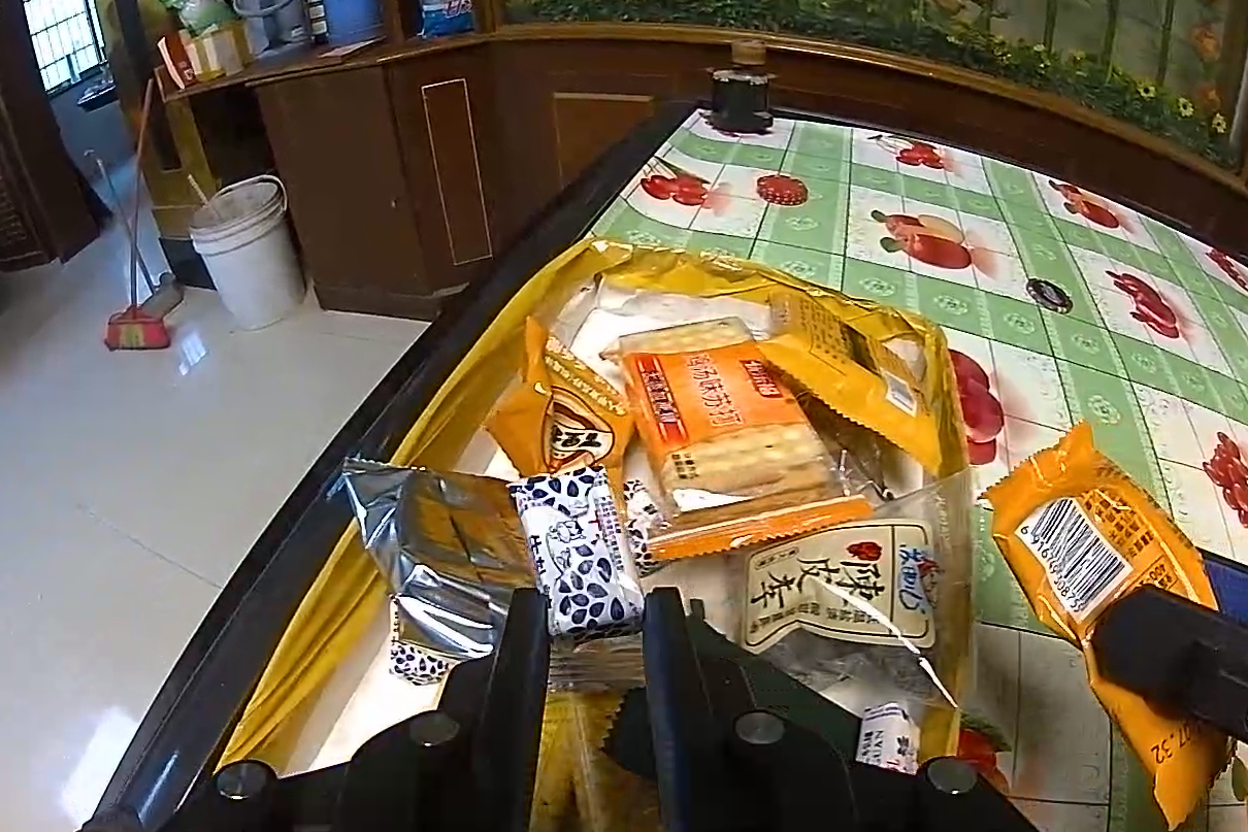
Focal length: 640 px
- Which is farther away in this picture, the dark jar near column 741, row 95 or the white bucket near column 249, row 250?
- the white bucket
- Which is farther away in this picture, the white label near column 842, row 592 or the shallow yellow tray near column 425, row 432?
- the shallow yellow tray
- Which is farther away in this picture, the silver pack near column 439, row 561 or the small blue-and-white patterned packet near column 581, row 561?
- the silver pack
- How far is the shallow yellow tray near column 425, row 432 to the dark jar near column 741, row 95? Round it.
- approx 50 cm
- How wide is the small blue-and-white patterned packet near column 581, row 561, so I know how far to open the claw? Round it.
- Something like 2 cm.
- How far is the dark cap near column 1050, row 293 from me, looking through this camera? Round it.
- 35 cm.
